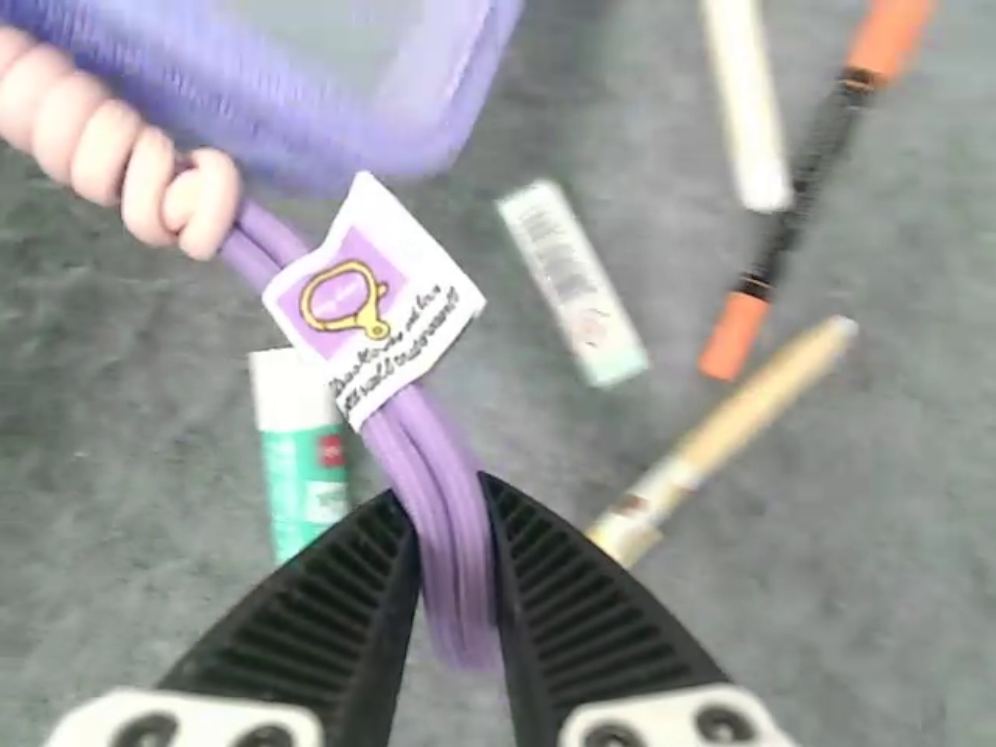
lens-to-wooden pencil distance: 21.0 cm
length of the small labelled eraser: 6.0 cm
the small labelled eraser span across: 1.8 cm
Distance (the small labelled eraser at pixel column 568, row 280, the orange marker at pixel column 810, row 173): 8.9 cm
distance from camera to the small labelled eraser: 19.1 cm
